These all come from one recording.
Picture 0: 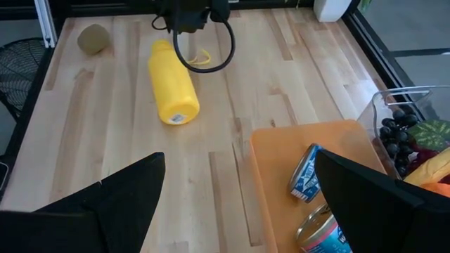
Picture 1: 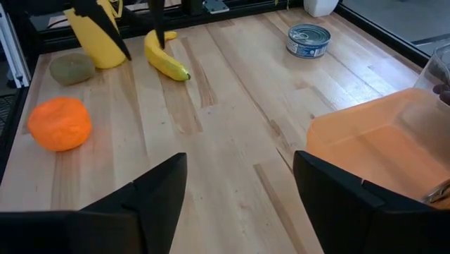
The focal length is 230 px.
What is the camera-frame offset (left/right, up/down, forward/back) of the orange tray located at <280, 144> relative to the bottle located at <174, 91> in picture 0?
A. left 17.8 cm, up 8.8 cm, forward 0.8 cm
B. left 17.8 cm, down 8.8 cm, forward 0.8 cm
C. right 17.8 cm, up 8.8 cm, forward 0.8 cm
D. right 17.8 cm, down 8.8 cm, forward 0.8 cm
D. right 17.8 cm, down 8.8 cm, forward 0.8 cm
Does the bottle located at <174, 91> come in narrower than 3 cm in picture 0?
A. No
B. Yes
A. No
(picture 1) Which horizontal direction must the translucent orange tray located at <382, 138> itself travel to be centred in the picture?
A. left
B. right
A. left
